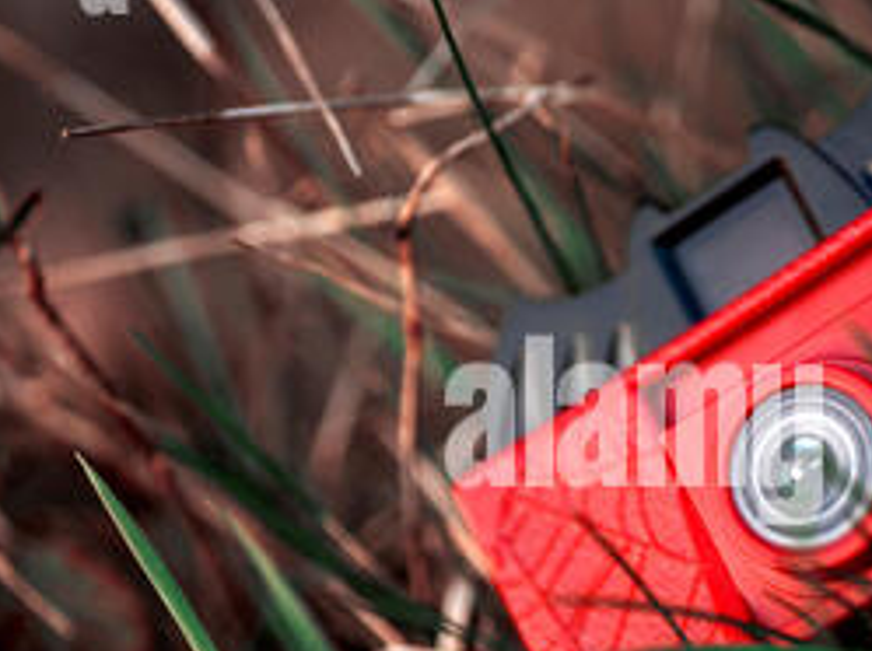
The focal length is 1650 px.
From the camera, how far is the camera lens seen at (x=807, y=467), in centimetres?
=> It's about 15.5 centimetres away.
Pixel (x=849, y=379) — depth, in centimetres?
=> It's roughly 15.4 centimetres from the lens.
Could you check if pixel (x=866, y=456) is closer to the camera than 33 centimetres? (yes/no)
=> Yes
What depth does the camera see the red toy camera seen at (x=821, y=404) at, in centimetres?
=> Looks like 15.5 centimetres.
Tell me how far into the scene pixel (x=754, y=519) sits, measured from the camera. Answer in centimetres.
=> Roughly 15.7 centimetres from the viewpoint.
